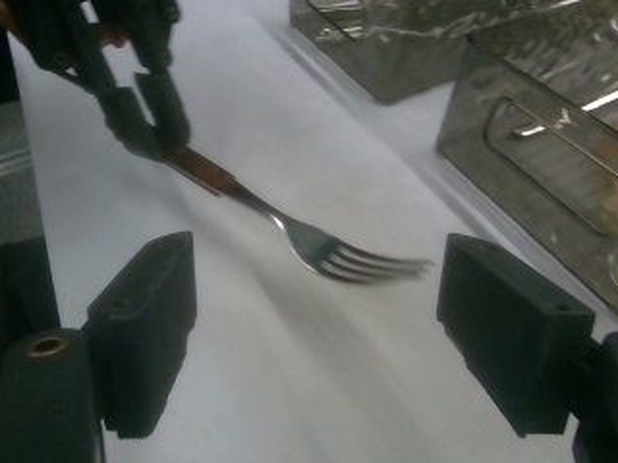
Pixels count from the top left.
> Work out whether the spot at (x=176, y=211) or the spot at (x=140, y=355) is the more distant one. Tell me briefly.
Probably the spot at (x=176, y=211).
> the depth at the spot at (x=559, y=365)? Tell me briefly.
Estimated at 7.2 cm.
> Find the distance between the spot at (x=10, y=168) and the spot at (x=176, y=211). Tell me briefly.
Roughly 117.6 cm.
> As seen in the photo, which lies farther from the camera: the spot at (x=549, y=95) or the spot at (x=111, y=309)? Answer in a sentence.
The spot at (x=549, y=95) is further.
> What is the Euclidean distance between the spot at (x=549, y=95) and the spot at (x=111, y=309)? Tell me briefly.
Best guess: 20.5 cm.
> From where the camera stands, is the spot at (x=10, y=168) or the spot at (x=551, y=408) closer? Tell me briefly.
The spot at (x=551, y=408), I think.
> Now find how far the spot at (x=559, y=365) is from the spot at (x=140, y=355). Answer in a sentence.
It's about 6.9 cm.
